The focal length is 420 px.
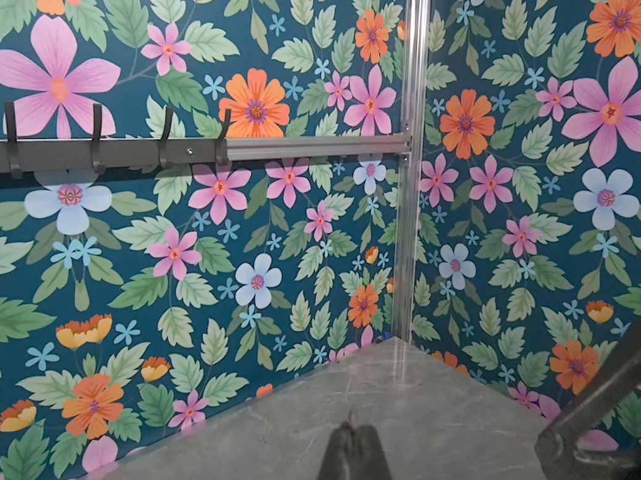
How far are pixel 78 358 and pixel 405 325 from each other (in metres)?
0.61

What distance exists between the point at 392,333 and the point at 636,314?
0.48m

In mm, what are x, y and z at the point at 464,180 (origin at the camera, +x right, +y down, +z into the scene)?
(279, -108, 780)

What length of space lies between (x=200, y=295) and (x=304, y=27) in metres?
0.43

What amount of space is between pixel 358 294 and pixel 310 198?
0.754 feet

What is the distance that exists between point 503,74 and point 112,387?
755mm

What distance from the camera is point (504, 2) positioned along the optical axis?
659mm

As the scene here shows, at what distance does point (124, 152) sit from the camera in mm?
532

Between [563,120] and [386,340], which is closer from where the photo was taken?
[563,120]

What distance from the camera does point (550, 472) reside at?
15.1 centimetres

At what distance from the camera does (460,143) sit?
77.3 centimetres

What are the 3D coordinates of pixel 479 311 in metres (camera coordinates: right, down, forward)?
(0.313, 0.130, 0.798)

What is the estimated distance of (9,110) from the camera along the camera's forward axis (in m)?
0.45

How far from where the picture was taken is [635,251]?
1.859 ft

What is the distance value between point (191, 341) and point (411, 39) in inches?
25.61

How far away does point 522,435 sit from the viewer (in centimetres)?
62.1

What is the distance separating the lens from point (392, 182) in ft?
2.81

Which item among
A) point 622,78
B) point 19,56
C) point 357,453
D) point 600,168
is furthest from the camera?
point 600,168

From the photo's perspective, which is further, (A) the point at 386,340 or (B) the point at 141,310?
(A) the point at 386,340

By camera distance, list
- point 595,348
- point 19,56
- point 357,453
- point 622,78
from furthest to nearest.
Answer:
point 595,348 → point 622,78 → point 19,56 → point 357,453

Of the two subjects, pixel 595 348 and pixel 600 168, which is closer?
pixel 600 168

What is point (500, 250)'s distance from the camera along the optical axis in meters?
0.74

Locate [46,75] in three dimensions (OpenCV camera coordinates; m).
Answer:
(-0.306, -0.176, 0.492)
